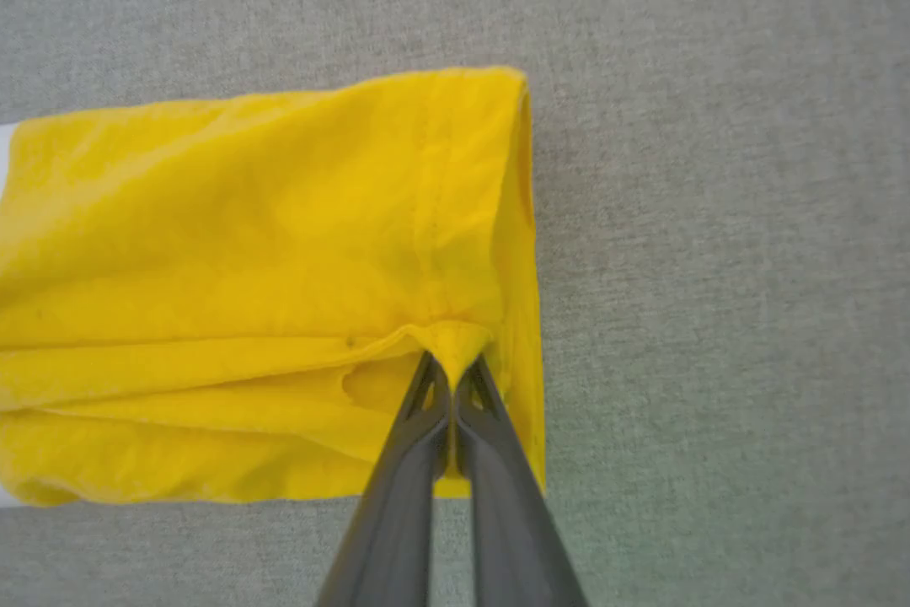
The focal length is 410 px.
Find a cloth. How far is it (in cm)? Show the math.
Pixel: (206, 285)
Endpoints: (214, 101), (235, 502)
Apparent size = sqrt((235 - 214)**2 + (502 - 101)**2) = 402 px
Real size ~ 9.8 cm
Distance = focal length * real size / apparent size = 410 * 9.8 / 402 = 10.0 cm
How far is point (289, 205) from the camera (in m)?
0.091
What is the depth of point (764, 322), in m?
0.099
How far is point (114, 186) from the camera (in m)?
0.092
